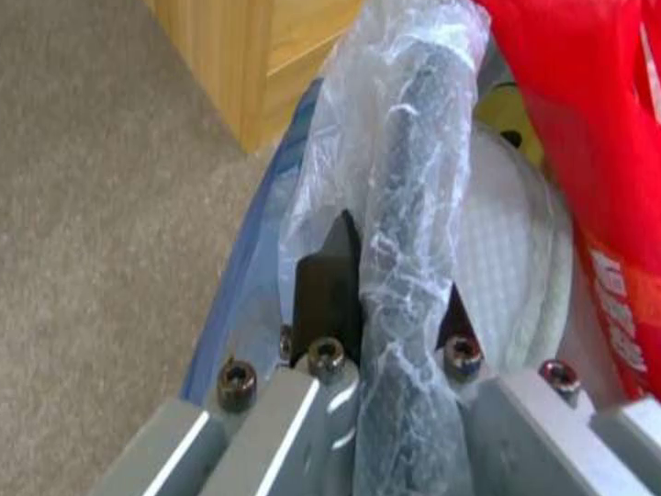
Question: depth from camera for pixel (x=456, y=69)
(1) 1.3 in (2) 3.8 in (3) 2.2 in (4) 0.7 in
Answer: (2) 3.8 in

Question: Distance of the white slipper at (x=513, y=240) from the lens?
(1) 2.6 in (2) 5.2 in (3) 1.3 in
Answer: (2) 5.2 in

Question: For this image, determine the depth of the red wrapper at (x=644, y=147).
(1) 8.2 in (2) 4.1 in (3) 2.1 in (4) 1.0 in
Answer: (2) 4.1 in

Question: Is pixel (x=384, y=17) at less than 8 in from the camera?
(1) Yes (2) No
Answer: (1) Yes

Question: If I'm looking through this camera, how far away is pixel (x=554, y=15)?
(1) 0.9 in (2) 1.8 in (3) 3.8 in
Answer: (3) 3.8 in

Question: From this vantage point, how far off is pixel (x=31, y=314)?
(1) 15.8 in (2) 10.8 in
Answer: (1) 15.8 in

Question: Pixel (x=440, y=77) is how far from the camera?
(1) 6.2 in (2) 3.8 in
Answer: (2) 3.8 in

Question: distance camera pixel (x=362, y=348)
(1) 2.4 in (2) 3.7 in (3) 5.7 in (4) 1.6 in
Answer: (2) 3.7 in

